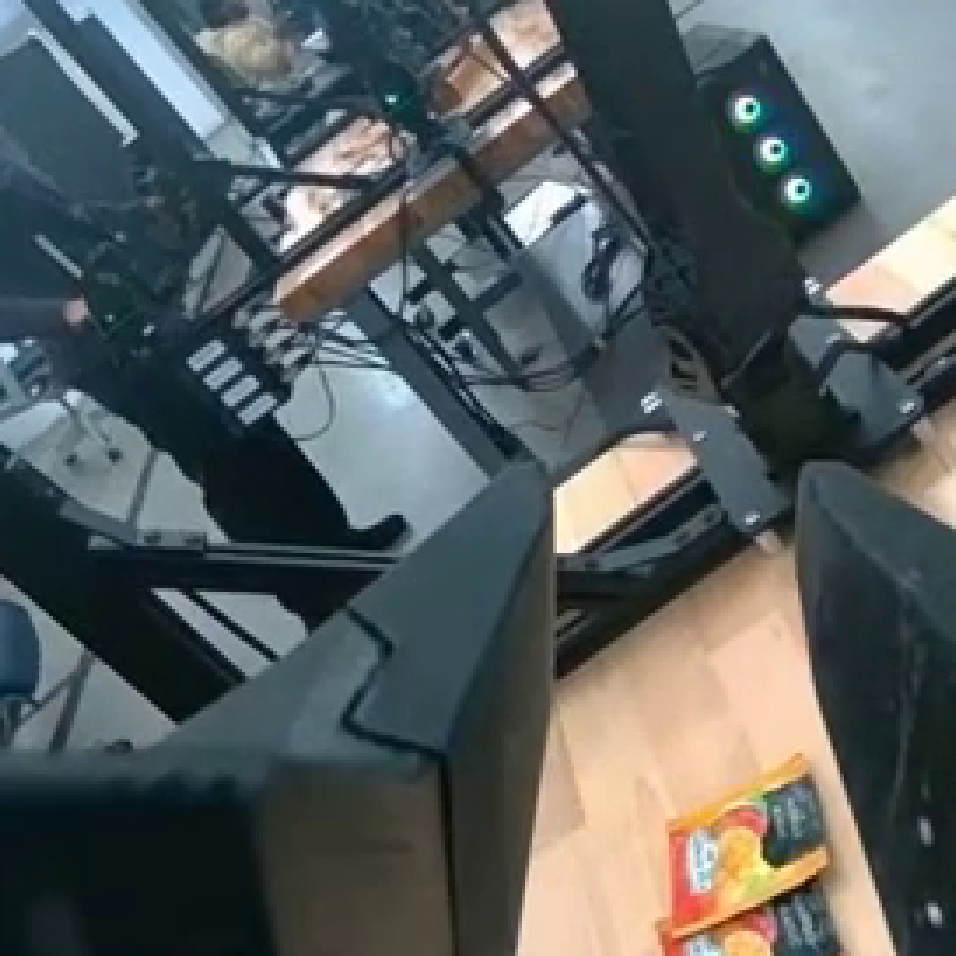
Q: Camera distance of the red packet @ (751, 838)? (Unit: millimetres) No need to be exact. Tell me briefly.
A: Around 498 mm.
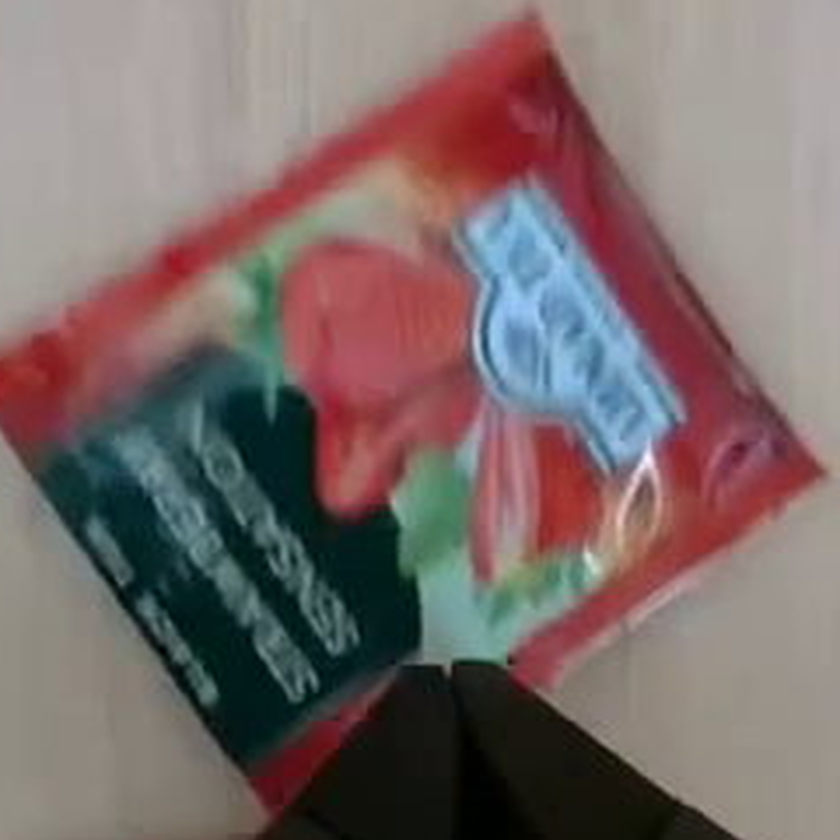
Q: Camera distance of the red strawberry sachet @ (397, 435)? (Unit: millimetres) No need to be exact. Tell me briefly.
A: Around 127 mm.
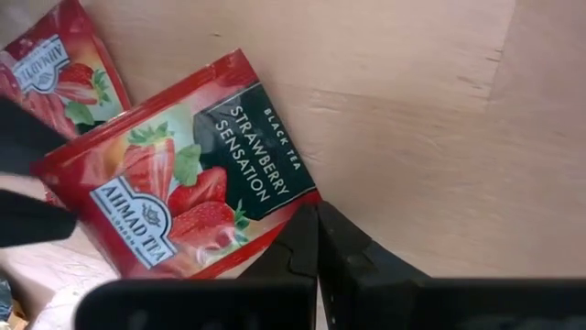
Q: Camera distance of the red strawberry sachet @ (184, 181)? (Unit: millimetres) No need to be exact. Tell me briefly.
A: Around 96 mm.
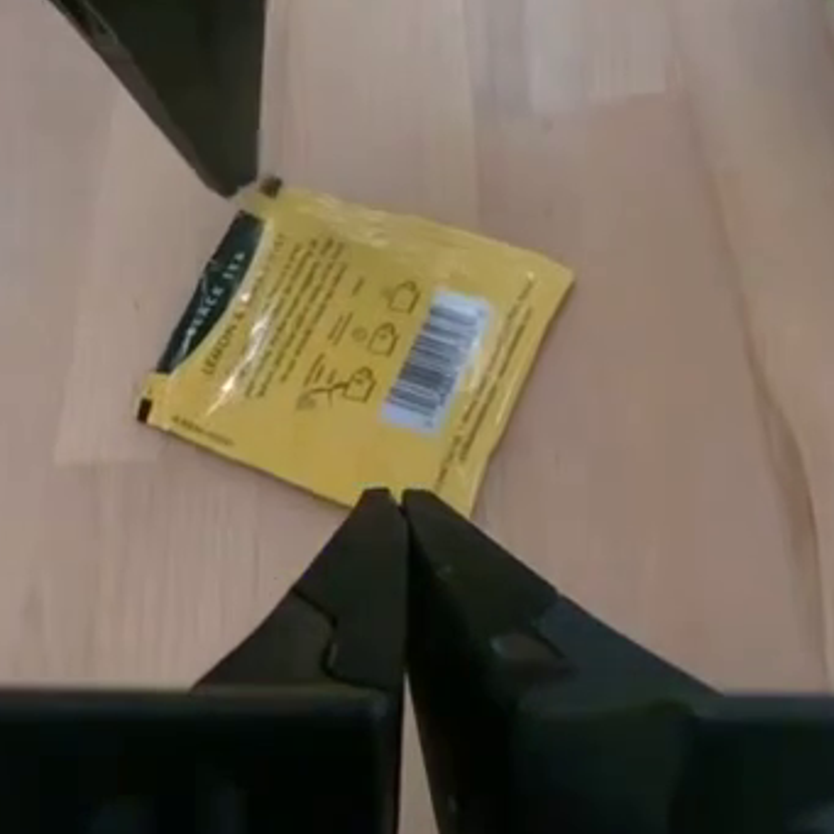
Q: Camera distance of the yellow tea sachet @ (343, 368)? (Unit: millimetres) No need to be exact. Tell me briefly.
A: Around 161 mm.
